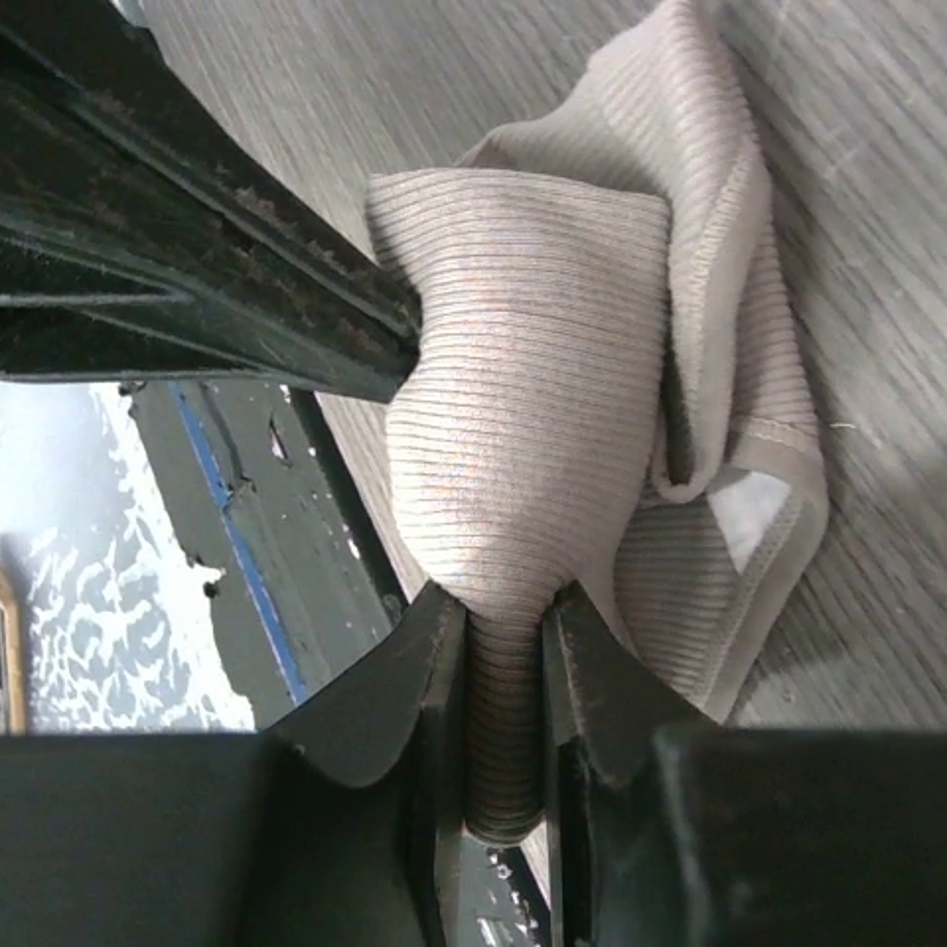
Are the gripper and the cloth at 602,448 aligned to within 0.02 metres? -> no
